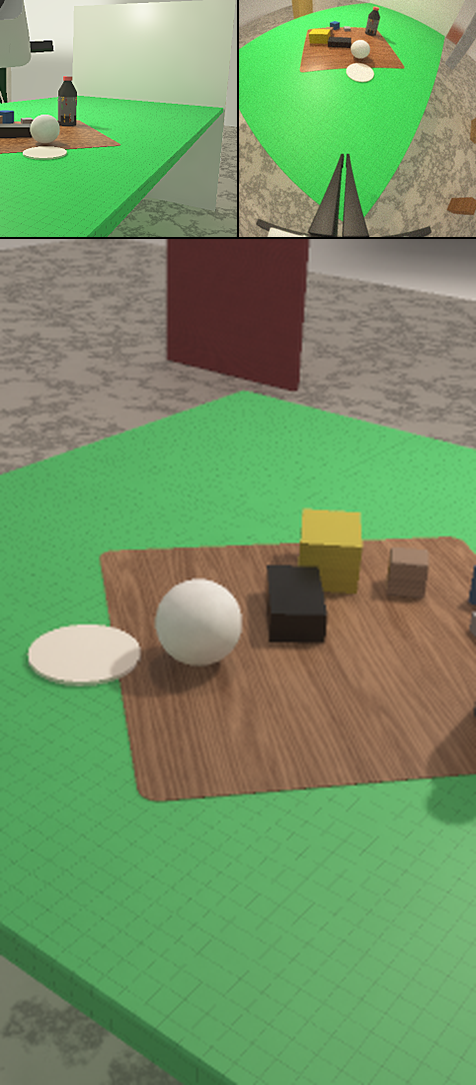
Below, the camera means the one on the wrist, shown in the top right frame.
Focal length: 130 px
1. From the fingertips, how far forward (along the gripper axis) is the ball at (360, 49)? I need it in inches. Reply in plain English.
The approach-axis offset between the TCP and the ball at (360, 49) is 14.1 inches.
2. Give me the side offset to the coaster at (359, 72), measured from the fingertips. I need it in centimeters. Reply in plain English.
The horizontal offset in the image from the tool tip to the coaster at (359, 72) is 2.9 centimeters to the right.
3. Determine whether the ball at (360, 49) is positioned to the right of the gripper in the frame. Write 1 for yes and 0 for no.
1
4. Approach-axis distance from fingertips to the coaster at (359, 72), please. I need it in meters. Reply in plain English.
For the fingertips to be even with the coaster at (359, 72), the arm must advance 0.332 meters.
